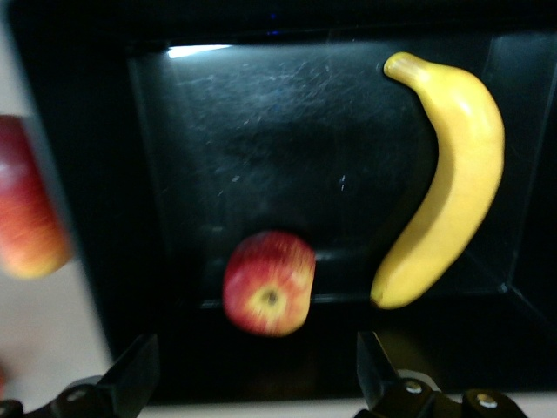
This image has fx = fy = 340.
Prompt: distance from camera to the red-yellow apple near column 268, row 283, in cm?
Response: Somewhere near 22.8 centimetres.

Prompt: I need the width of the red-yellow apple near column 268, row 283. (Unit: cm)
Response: The red-yellow apple near column 268, row 283: about 6.2 centimetres.

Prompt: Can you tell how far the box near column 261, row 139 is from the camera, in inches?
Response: Roughly 10.0 inches from the viewpoint.

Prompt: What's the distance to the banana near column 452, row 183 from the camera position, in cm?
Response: Estimated at 23.2 centimetres.

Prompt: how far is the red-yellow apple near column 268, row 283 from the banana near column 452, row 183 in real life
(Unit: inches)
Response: Around 5.7 inches, point to point.

